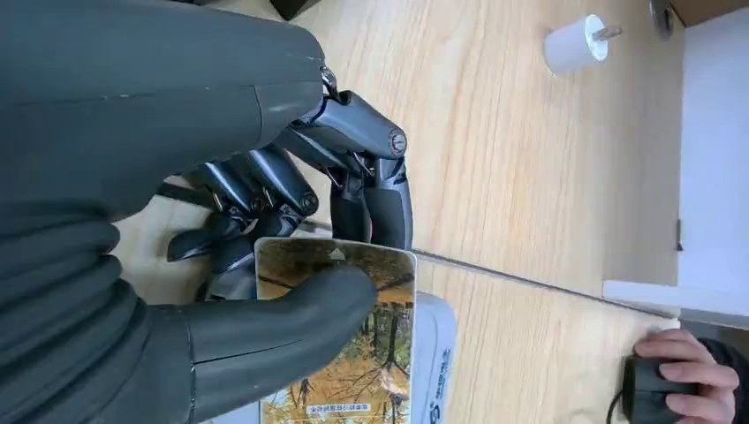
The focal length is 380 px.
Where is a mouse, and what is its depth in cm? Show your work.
Pixel: (646, 388)
Edge pixels: (622, 389), (697, 389)
Size in the image = 697 − 622 = 75 px
Actual size ≈ 6.6 cm
Distance = focal length × actual size ÷ size in the image = 380 × 6.6 ÷ 75 = 33.4 cm
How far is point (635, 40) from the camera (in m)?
0.406
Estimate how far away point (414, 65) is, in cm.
22.2
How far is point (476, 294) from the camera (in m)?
0.242
